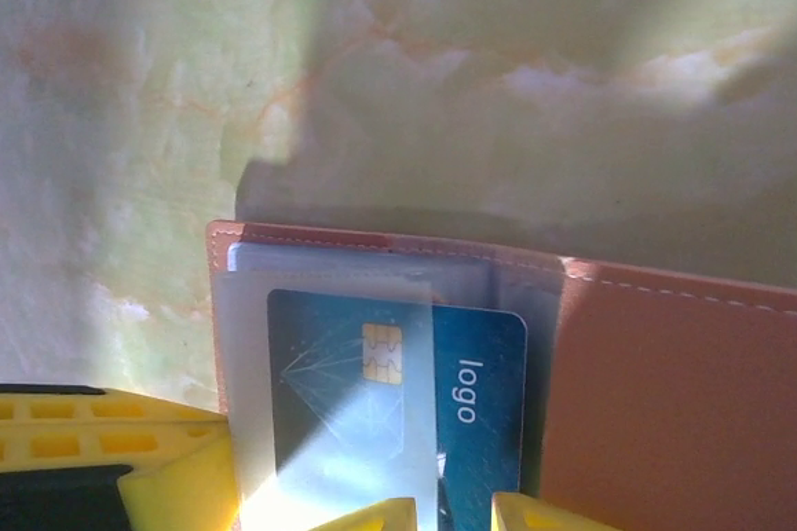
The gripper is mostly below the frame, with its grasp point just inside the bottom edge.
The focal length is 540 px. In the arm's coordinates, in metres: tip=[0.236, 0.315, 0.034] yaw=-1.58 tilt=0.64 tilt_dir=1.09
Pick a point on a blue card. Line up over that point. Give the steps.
Blue card: pixel (475, 373)
Spot straight below the gripper: (465, 512)
Gap right in the picture: about 0.002 m
Gap up in the picture: about 0.026 m
Picture right, in the arm's axes = (cos(yaw), sin(yaw)) = (cos(-1.58), sin(-1.58)) = (-0.009, -1.000)
Picture up, in the arm's axes = (-sin(yaw), cos(yaw)) = (1.000, -0.009)
Move = gap right * picture right + gap up * picture up = 0.002 * (-0.009, -1.000) + 0.026 * (1.000, -0.009) = (0.026, -0.002) m
Goal = tip + move = (0.236, 0.315) + (0.026, -0.002) = (0.262, 0.313) m
Length of the move = sqrt(0.026^2 + (-0.002)^2) = 0.026 m
Lined up before moving (within 0.02 m)? 0.026 >= 0.02, so no
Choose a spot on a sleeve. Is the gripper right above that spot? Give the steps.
Sleeve: pixel (249, 395)
Spot straight below the gripper: (465, 512)
Gap right in the picture: about -0.049 m
Gap up in the picture: about 0.017 m
Picture right, in the arm's axes = (cos(yaw), sin(yaw)) = (cos(-1.58), sin(-1.58)) = (-0.009, -1.000)
Picture up, in the arm's axes = (-sin(yaw), cos(yaw)) = (1.000, -0.009)
Move = gap right * picture right + gap up * picture up = -0.049 * (-0.009, -1.000) + 0.017 * (1.000, -0.009) = (0.017, 0.049) m
Goal = tip + move = (0.236, 0.315) + (0.017, 0.049) = (0.253, 0.364) m
Length of the move = sqrt(0.017^2 + 0.049^2) = 0.052 m
Lined up (within 0.02 m)? 0.052 >= 0.02, so no
